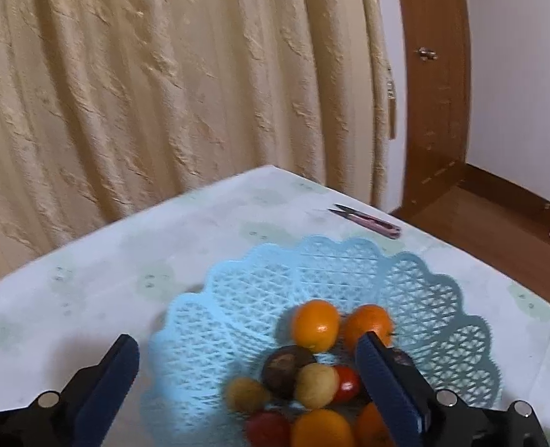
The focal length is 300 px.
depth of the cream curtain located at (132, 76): 518 millimeters
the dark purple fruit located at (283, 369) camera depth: 175 millimeters
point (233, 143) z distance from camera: 752 millimeters
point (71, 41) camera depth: 347 millimeters
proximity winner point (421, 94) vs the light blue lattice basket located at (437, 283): the light blue lattice basket located at (437, 283)
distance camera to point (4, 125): 337 millimeters
